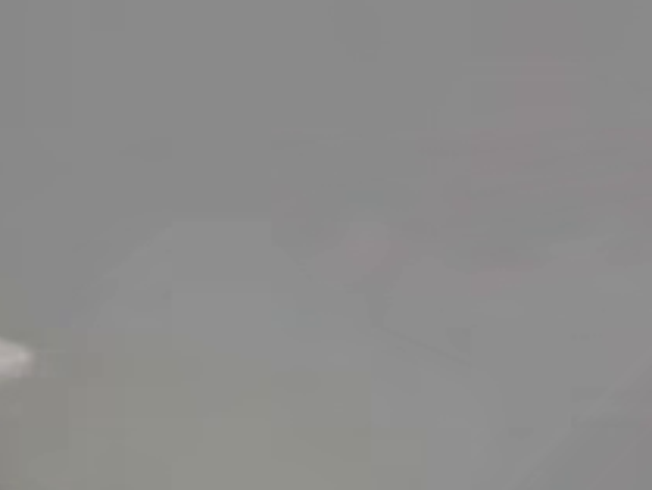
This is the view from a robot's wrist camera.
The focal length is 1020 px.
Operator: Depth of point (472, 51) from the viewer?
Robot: approx. 0.552 metres
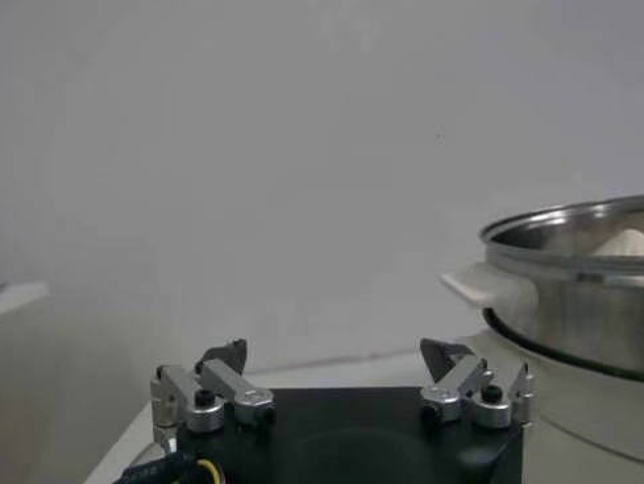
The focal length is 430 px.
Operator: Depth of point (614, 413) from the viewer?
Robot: approx. 0.261 metres
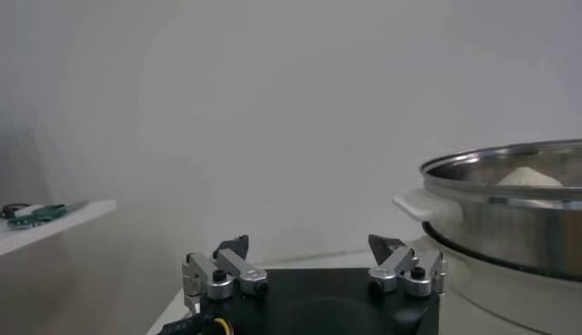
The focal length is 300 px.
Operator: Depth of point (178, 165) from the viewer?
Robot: approx. 0.664 metres
